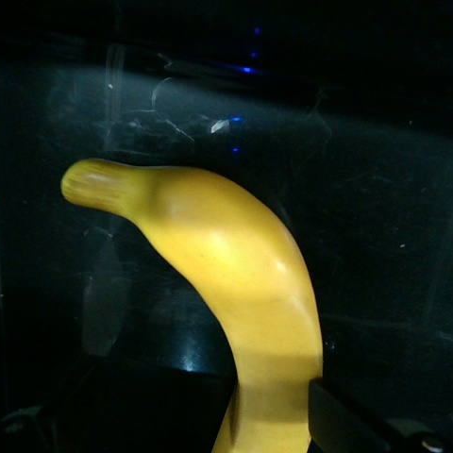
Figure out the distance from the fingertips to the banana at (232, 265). Estimated at 7.3 cm.
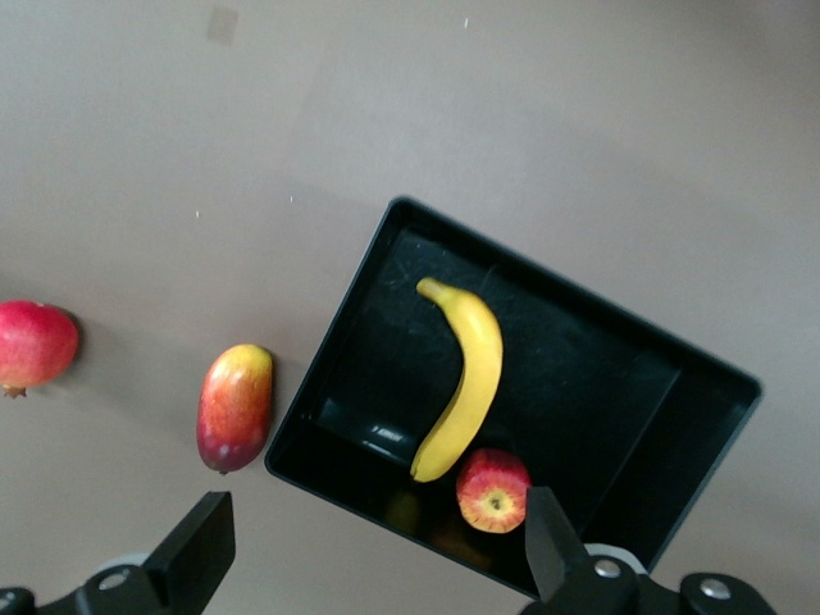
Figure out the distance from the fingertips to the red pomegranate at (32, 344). Estimated at 40.8 cm.
